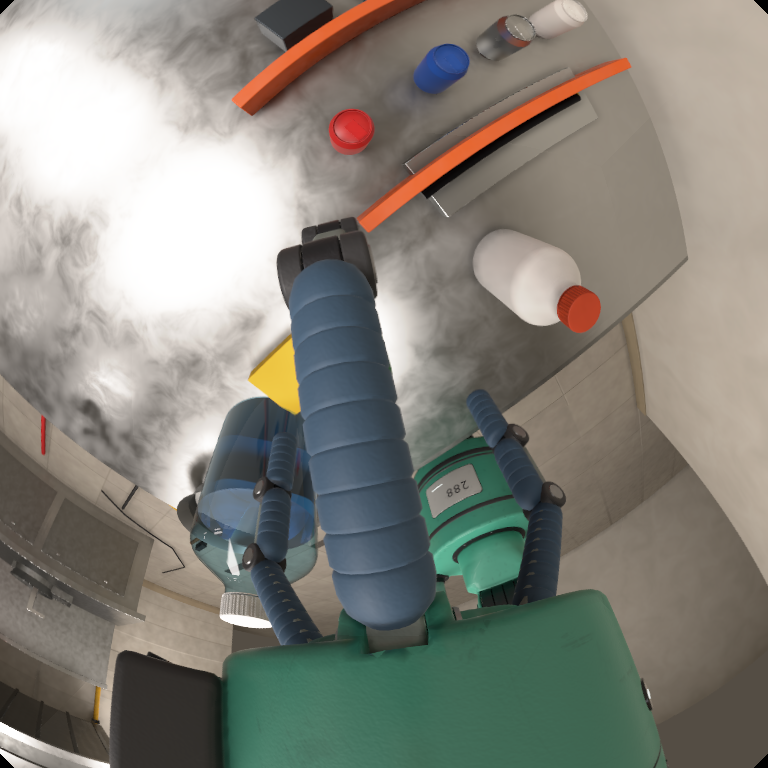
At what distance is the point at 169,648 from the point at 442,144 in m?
5.44

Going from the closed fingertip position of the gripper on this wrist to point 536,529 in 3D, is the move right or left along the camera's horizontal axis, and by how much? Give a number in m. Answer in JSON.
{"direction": "right", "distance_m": 0.071}

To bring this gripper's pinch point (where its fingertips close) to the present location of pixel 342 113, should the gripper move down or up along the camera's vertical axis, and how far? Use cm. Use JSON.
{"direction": "up", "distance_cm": 28.6}

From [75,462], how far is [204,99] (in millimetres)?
2860

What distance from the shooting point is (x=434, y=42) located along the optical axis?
0.865ft

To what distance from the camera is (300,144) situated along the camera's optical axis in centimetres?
34.3

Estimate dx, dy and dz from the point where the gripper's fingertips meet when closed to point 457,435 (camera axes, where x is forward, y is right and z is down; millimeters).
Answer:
(524, 173, 122)

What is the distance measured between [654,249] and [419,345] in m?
0.58

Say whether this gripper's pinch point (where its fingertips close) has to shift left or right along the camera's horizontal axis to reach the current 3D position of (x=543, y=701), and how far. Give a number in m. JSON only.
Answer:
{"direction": "right", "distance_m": 0.029}

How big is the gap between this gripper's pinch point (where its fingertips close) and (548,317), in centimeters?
28.6

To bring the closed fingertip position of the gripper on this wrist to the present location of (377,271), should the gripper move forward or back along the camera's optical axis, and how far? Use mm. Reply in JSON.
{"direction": "forward", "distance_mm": 294}

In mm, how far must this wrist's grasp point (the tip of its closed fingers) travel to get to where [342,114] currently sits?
300

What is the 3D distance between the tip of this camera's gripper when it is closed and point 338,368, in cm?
13.0

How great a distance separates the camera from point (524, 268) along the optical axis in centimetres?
34.2

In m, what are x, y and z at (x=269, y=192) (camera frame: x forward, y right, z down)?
(0.377, -0.161, -0.269)

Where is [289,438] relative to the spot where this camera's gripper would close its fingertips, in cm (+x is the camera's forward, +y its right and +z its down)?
(1.3, -4.9, 4.0)

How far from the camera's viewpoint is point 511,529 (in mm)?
666

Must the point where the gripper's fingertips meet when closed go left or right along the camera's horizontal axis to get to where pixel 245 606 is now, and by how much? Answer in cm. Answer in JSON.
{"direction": "left", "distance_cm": 16.6}

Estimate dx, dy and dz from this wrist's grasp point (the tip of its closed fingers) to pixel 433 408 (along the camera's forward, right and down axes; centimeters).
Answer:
(46.8, 10.8, 5.6)

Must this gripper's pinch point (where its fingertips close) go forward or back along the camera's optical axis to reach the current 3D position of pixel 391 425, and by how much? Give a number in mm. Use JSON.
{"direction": "back", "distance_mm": 130}
